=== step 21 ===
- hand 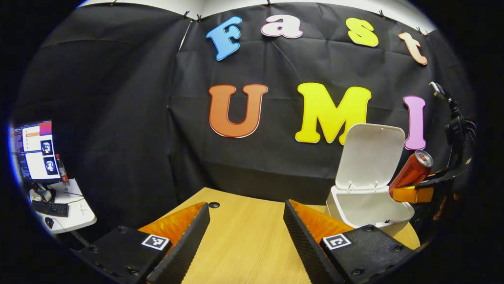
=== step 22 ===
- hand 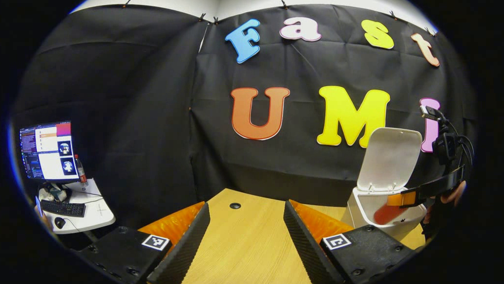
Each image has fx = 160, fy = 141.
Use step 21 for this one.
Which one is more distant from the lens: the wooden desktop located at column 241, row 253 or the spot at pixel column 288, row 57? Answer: Looks like the spot at pixel column 288, row 57.
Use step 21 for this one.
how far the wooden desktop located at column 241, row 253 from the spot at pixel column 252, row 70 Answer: My estimate is 86.9 centimetres.
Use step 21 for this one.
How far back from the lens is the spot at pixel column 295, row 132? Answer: The camera is 66.6 centimetres from the spot at pixel column 295, row 132.
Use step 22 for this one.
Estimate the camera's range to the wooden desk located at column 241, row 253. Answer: About 35.8 centimetres.
